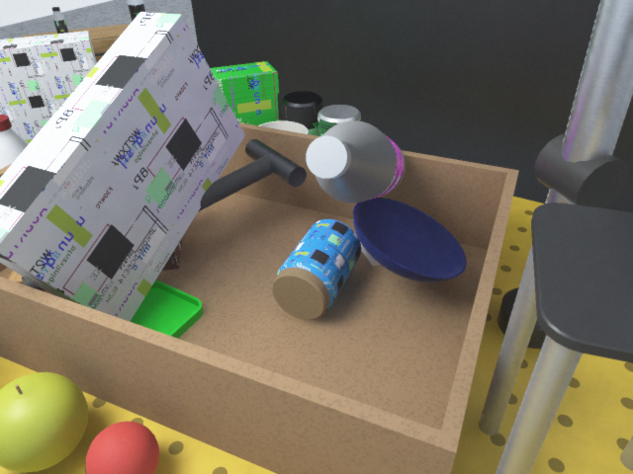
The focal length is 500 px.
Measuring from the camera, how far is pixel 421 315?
57.7 cm

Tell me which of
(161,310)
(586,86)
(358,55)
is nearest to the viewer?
(586,86)

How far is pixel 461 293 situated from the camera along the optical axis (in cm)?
60.6

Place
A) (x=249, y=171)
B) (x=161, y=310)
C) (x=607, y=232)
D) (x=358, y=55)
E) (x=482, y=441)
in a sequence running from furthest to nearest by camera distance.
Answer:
1. (x=358, y=55)
2. (x=249, y=171)
3. (x=161, y=310)
4. (x=482, y=441)
5. (x=607, y=232)

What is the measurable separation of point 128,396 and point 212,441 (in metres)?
0.091

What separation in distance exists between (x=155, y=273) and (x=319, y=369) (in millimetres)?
216

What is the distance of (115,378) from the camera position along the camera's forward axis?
45.6 centimetres

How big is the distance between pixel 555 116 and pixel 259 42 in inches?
23.61

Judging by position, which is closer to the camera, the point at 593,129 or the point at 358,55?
the point at 593,129

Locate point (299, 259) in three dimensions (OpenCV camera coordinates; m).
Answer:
(-0.019, 0.024, 0.551)

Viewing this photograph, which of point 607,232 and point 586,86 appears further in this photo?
point 586,86

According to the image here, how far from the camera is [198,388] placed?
1.324ft

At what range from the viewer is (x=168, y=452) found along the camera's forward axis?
1.469 ft

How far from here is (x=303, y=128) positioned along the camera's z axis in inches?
31.20

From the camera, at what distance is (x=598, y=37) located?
0.372 m

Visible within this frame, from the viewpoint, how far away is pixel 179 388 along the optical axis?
0.416m

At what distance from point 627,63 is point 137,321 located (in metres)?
0.527

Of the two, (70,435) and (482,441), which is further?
(482,441)

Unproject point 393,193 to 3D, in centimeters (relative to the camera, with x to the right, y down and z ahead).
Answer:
(10.5, -6.0, 68.7)

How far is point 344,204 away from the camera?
2.398 ft

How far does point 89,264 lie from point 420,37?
0.682 meters

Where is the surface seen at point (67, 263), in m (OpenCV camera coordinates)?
(-0.228, 0.024, 0.461)

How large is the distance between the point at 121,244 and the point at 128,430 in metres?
0.190
